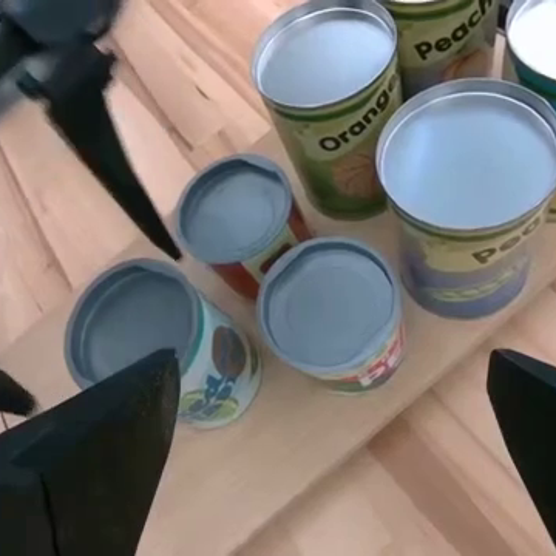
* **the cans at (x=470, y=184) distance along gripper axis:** 9.0 centimetres
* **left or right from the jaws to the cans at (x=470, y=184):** right
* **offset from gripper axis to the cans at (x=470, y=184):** right 5.5 centimetres, then up 2.4 centimetres
